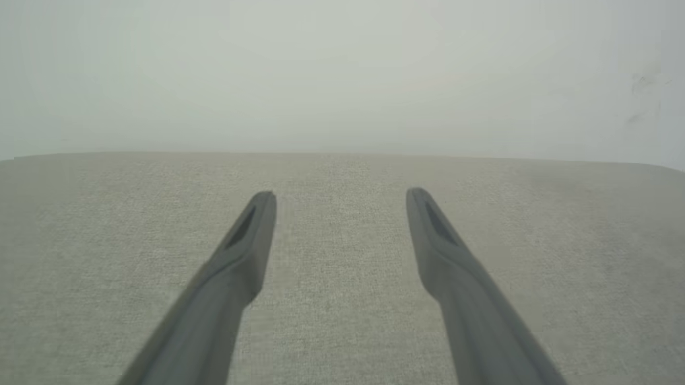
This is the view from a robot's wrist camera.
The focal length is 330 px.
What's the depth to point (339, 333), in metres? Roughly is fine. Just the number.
0.23

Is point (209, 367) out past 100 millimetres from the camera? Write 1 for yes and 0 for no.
0

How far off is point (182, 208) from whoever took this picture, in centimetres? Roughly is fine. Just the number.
33

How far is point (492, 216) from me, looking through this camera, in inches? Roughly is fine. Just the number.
14

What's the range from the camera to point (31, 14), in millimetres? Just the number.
486

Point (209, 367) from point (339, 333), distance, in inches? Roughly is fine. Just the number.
7

